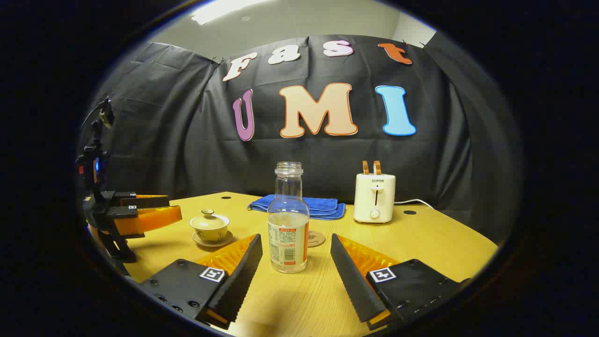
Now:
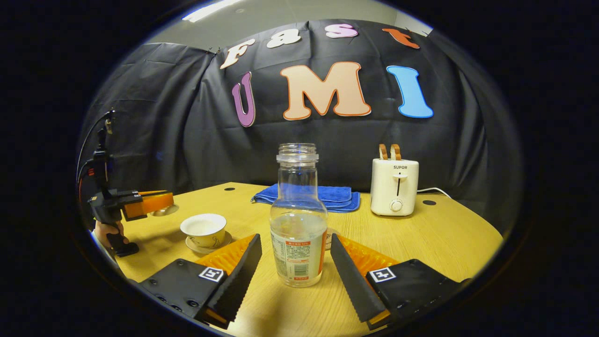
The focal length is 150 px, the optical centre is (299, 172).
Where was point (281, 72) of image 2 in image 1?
[280, 91]
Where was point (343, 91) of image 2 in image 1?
[334, 112]
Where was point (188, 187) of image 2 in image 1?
[186, 193]
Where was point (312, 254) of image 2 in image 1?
[298, 239]
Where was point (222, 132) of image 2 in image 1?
[222, 144]
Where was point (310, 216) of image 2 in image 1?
[298, 215]
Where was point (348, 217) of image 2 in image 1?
[333, 224]
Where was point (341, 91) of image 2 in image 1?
[332, 112]
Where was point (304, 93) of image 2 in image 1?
[299, 113]
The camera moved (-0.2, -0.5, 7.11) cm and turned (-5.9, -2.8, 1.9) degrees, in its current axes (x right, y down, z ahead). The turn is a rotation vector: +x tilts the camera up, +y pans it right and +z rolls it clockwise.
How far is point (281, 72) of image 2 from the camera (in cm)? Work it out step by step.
Same point in image 1: (280, 91)
Lens distortion: too large to triangulate
Depth by eye ≈ 59.2 cm
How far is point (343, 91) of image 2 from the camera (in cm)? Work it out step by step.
Same point in image 1: (334, 112)
Lens distortion: too large to triangulate
Depth by eye ≈ 51.6 cm
